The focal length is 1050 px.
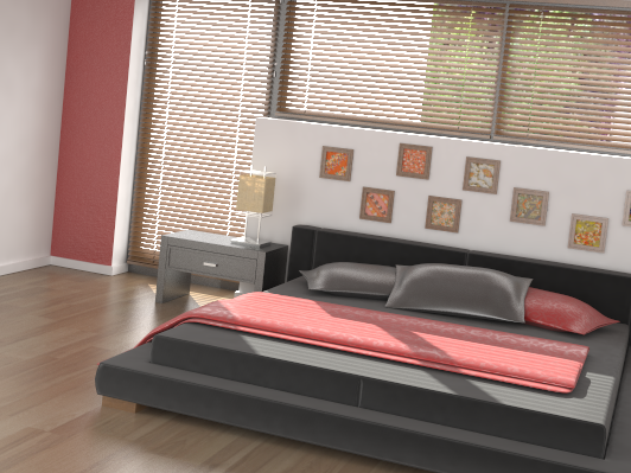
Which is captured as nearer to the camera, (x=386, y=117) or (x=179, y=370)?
(x=179, y=370)

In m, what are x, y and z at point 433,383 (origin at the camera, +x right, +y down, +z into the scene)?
(0.46, 0.57, 4.22)

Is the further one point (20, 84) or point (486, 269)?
point (20, 84)

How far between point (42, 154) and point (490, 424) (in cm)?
415

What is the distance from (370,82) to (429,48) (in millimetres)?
432

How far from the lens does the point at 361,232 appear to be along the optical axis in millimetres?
6541

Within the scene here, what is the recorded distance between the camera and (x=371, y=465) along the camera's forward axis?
4.13 m

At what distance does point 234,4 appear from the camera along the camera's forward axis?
6955 mm

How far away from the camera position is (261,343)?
14.9 feet

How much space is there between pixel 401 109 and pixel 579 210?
50.6 inches

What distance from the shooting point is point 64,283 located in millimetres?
6780

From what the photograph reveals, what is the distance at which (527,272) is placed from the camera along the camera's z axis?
6061 millimetres

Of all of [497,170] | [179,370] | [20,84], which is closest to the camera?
[179,370]

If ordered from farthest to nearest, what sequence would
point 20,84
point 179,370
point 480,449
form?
point 20,84 > point 179,370 > point 480,449

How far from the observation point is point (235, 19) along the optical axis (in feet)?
22.9

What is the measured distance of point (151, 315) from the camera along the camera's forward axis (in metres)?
6.17

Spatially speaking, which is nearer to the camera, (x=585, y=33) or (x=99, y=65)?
(x=585, y=33)

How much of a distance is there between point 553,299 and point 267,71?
2.47 m

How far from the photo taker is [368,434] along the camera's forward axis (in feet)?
13.3

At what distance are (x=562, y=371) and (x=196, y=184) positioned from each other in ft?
11.1

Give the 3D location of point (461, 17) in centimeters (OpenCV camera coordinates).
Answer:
(91, -137, 655)

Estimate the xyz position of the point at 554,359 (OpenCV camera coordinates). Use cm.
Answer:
(102, 52, 463)

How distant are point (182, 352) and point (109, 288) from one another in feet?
8.16
